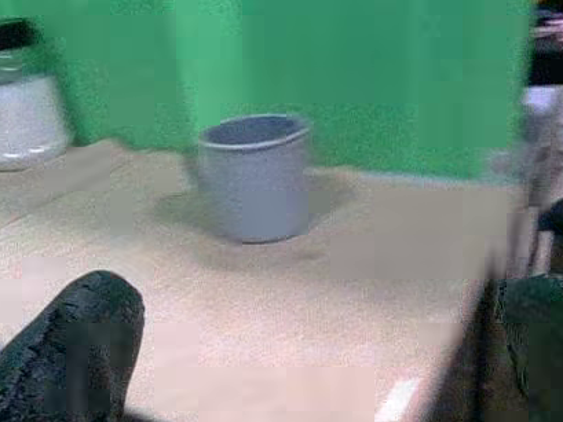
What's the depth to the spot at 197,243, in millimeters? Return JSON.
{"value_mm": 405}
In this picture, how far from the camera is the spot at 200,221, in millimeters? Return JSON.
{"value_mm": 440}
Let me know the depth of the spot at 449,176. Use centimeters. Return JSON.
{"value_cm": 46.4}
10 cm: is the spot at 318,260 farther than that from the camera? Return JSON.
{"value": true}
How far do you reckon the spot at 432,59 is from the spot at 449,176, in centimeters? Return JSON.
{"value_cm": 9.4}
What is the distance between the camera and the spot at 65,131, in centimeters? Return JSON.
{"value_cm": 67.7}
